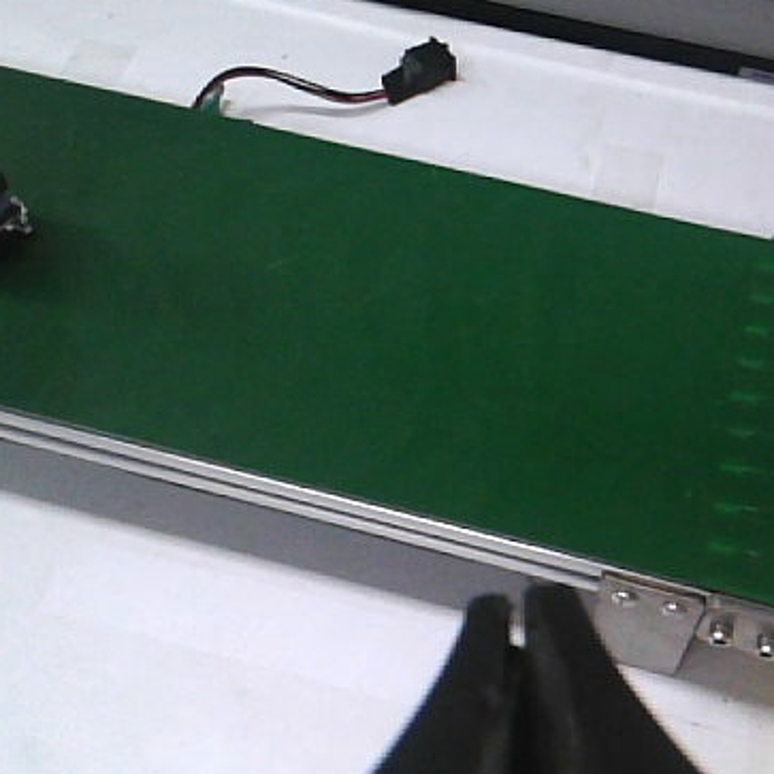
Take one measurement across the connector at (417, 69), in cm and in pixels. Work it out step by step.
Real span ≈ 3.8 cm
Edges: (384, 85), (450, 55)
Span in pixels = √((450 − 384)² + (85 − 55)²) = 72 px
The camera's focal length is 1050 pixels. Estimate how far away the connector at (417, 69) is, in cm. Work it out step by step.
Distance from the camera = focal length × real span / span in pixels = 1050 × 3.8 / 72 = 55.4 cm
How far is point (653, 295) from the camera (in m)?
0.384
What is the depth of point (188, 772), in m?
0.355
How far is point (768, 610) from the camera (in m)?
0.319
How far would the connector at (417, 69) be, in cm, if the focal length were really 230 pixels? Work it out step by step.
Distance from the camera = focal length × real span / span in pixels = 230 × 3.8 / 72 = 12.1 cm
